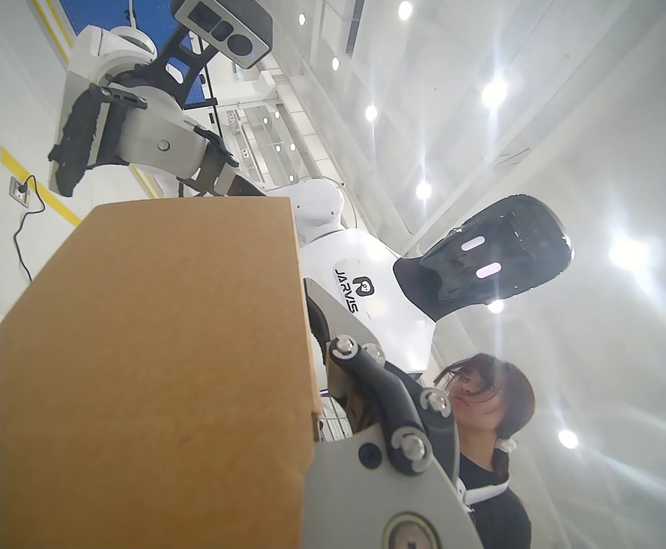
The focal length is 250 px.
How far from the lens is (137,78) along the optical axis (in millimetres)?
192

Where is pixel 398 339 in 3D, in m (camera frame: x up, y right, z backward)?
(-0.091, 0.121, -0.377)

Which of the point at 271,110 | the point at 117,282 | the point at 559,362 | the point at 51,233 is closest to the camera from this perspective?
the point at 117,282

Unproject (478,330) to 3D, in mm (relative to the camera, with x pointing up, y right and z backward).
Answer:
(-1008, 3163, -4806)

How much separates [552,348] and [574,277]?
123.9 centimetres

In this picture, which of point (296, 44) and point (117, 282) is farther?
point (296, 44)

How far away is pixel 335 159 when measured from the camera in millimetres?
6570

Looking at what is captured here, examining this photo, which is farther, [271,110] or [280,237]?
[271,110]

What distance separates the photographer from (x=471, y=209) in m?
4.409

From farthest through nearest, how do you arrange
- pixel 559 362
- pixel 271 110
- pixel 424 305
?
1. pixel 271 110
2. pixel 559 362
3. pixel 424 305

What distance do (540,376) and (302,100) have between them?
335.45 inches

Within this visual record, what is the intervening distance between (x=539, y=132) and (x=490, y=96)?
2.938ft

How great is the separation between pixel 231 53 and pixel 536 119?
4.995 m

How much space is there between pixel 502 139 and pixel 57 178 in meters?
5.092

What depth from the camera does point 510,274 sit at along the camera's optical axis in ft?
1.263

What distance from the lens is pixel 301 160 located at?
6.988 m

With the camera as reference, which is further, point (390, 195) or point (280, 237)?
point (390, 195)

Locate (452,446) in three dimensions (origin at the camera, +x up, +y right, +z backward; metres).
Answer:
(-0.044, 0.036, -0.064)

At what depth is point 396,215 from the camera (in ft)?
18.176

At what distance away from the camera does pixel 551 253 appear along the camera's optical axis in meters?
0.350

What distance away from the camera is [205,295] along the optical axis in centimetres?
6.1

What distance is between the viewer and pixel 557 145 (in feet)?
10.529

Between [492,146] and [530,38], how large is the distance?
4.736 ft
